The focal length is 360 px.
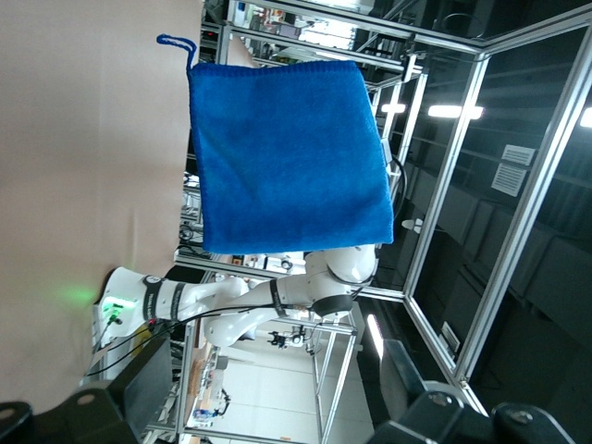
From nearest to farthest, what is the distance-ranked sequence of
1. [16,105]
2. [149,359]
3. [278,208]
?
[149,359], [278,208], [16,105]

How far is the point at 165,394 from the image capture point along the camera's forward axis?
146 millimetres

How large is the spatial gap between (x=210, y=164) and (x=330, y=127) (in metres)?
0.082

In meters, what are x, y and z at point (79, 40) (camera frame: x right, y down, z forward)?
(-0.422, -0.357, 0.682)

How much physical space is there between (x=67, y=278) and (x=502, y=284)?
1.157 metres

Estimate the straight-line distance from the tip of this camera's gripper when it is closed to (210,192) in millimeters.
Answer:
113

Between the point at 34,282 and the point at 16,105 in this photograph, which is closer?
the point at 16,105

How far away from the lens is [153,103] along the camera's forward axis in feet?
3.609

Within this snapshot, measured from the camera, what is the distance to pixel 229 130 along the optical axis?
23.2cm

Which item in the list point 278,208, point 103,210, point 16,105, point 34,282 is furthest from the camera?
point 103,210

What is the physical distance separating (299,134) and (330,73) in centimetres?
5.1

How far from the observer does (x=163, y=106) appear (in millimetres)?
1197

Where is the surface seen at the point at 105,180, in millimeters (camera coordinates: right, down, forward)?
(-482, -113, 890)

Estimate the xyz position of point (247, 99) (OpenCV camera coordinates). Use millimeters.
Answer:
(-34, -84, 237)

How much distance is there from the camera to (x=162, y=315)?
99.8 cm

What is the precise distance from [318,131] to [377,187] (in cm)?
5.3

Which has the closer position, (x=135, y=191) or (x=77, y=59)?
(x=77, y=59)

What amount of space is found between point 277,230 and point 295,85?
9.9 cm

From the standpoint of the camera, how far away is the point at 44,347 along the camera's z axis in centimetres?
75.0

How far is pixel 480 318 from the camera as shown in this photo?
112.1 cm

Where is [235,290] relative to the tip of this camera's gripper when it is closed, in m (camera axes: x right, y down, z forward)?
(-0.170, 0.122, 0.855)

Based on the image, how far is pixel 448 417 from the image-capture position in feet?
0.320

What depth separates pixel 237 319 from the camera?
0.951 meters

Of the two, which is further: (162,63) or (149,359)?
(162,63)

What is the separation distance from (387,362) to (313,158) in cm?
13.7

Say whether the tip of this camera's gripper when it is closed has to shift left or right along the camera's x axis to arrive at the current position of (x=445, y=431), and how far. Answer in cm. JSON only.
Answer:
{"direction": "right", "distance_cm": 4.9}

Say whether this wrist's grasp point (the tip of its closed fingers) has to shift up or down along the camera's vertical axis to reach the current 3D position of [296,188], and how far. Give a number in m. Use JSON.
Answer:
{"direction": "up", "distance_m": 0.086}
